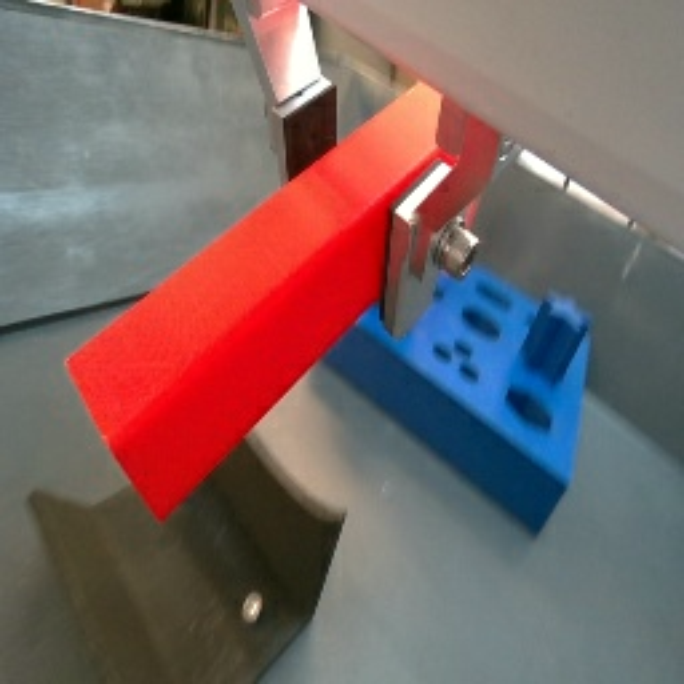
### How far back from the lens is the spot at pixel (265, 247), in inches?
about 4.2 inches

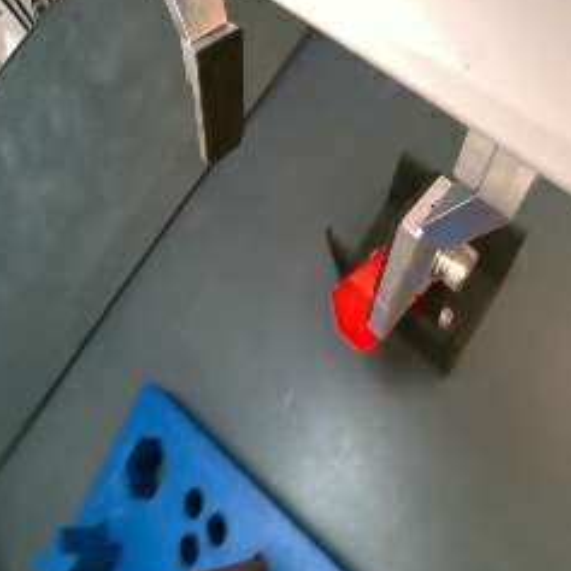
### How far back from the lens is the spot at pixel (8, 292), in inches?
about 16.3 inches

